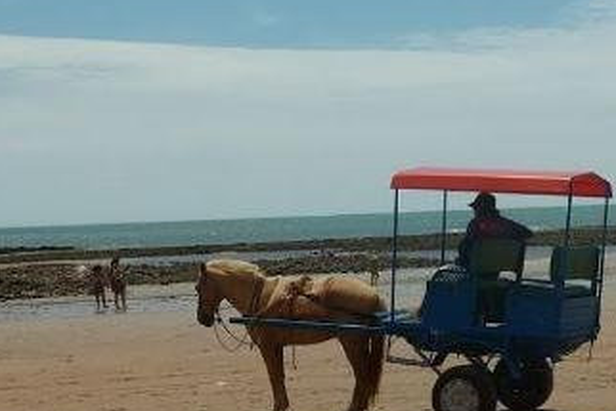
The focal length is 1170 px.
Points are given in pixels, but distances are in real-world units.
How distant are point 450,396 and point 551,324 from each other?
3.90ft

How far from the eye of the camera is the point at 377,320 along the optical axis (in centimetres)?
1209

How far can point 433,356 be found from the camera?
11884 millimetres

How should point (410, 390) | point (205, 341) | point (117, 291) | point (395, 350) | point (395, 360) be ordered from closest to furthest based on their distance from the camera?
point (395, 360), point (410, 390), point (395, 350), point (205, 341), point (117, 291)

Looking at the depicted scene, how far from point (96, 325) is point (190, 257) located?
42620 mm

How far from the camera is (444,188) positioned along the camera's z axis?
11.3 meters

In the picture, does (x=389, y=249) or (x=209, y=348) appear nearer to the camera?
(x=209, y=348)

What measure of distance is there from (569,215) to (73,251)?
71933 millimetres

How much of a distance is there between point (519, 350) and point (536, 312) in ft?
1.54

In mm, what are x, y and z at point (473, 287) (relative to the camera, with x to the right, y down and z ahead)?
(1588, 790, 11192)

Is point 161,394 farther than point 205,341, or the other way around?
point 205,341

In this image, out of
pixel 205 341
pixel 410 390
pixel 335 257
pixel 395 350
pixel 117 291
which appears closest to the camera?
pixel 410 390

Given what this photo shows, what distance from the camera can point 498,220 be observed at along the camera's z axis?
37.2 ft

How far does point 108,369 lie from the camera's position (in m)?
17.5

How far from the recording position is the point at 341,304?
40.2ft

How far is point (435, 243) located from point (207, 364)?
51722mm

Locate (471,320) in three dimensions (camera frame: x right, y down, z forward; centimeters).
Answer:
(158, 111, 1125)

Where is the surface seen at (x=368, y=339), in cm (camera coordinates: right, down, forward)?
(63, 139, 1215)

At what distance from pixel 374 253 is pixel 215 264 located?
49.4 metres

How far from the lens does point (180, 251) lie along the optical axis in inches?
2978

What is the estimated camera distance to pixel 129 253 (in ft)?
247

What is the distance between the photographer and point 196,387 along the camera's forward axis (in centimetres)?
1517

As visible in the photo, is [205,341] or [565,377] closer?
[565,377]
